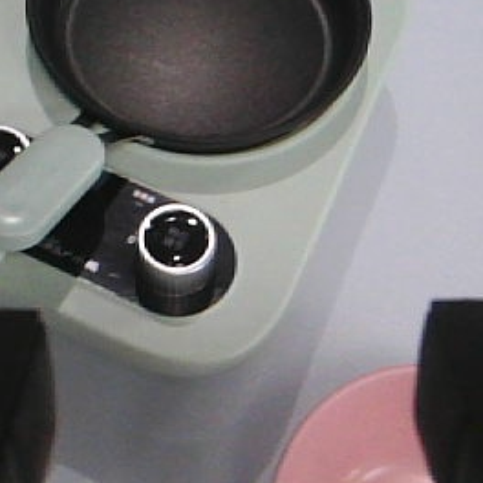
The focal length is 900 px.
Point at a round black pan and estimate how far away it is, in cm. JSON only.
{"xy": [202, 13], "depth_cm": 45.3}
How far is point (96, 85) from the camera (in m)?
0.42
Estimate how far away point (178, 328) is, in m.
0.36
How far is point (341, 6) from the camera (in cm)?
44.4
